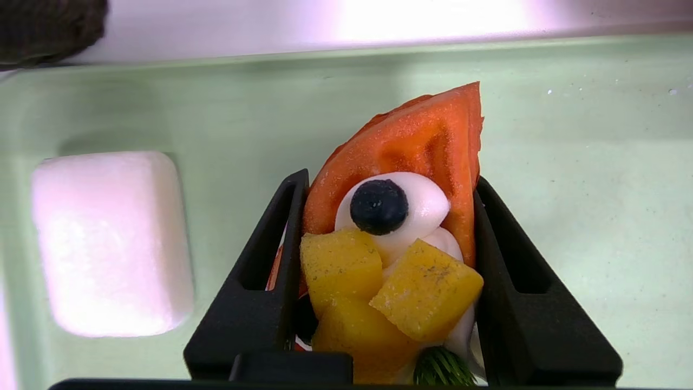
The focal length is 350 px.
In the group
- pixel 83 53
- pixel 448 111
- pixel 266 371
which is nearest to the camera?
pixel 266 371

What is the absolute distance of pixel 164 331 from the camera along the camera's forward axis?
0.166 m

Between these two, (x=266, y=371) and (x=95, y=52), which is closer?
(x=266, y=371)

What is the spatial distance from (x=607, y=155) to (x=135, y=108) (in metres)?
0.239

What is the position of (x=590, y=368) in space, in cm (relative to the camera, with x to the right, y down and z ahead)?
(4.9, 3.4, 7.1)

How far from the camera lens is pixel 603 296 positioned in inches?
6.68

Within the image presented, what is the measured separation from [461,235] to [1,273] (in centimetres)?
24.3

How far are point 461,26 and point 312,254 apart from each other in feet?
0.432

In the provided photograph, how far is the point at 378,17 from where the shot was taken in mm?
171

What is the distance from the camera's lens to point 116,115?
18.7 centimetres

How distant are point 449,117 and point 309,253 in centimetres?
6.1

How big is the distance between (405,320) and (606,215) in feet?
0.443

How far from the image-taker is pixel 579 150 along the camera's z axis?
0.167 meters

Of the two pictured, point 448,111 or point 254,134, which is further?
point 254,134

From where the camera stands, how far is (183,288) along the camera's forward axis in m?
0.178

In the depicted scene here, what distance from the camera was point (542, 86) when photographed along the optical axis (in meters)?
0.167

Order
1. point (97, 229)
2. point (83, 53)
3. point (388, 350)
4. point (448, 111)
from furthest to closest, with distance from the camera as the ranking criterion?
point (83, 53) → point (97, 229) → point (448, 111) → point (388, 350)

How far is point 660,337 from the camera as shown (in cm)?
16.8

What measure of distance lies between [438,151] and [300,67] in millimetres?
95

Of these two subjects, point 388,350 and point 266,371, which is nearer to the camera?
point 266,371

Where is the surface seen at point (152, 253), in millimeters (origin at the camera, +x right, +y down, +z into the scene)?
(-91, 25, 162)

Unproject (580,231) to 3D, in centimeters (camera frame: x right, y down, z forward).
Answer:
(11.2, 1.5, 16.9)

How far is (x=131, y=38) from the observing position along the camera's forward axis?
183 mm
